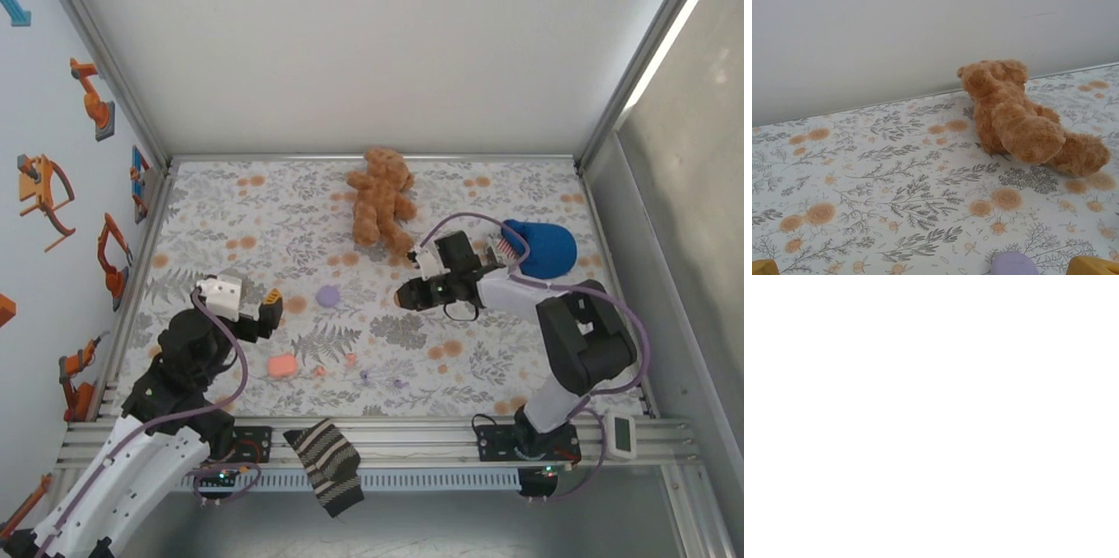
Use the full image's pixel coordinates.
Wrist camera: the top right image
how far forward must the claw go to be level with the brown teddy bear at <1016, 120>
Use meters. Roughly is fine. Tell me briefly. Around 0.31 meters to go.
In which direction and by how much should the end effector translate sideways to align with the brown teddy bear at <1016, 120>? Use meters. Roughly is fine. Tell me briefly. Looks like 0.13 meters to the right.
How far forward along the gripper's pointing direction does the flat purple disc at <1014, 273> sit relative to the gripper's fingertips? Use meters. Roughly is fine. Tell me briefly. The flat purple disc at <1014, 273> is 0.16 meters ahead.
